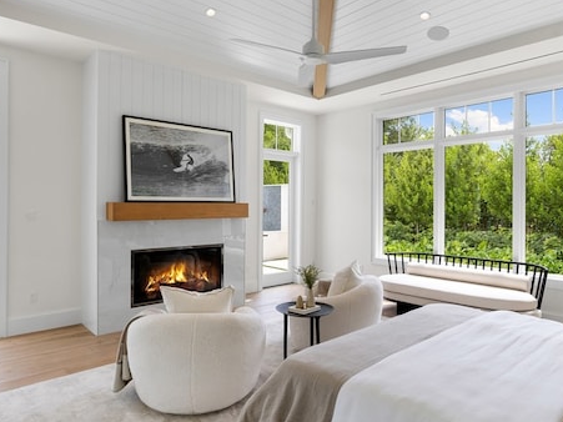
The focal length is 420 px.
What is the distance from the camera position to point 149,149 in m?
4.61

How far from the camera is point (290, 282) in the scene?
7.02 metres

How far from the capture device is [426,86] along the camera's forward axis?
556 centimetres

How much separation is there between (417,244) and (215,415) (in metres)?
4.22

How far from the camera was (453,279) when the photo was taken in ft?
16.6

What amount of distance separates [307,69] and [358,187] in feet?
10.8

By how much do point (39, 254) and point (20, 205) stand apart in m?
0.54

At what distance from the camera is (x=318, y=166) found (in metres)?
7.25

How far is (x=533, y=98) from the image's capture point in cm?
491

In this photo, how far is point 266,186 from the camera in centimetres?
663

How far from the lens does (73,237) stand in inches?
184

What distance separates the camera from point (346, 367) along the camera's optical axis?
192cm

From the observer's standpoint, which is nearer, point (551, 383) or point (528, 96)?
point (551, 383)

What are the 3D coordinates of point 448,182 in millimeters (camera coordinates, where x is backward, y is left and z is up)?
(-5695, -2268, 381)

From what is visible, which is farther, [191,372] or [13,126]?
[13,126]

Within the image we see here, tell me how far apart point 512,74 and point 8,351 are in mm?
6089

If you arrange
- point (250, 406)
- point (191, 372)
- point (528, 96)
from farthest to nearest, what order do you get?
1. point (528, 96)
2. point (191, 372)
3. point (250, 406)

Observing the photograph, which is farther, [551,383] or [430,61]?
[430,61]

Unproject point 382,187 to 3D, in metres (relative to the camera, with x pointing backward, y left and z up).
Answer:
(-6.45, -1.55, 0.35)

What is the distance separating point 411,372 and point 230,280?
3.76 meters

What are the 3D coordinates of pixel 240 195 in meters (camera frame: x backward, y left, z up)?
(-5.48, 0.54, 0.20)

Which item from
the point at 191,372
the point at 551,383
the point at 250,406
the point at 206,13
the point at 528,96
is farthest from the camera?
the point at 528,96

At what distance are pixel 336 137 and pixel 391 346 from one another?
5.15 meters
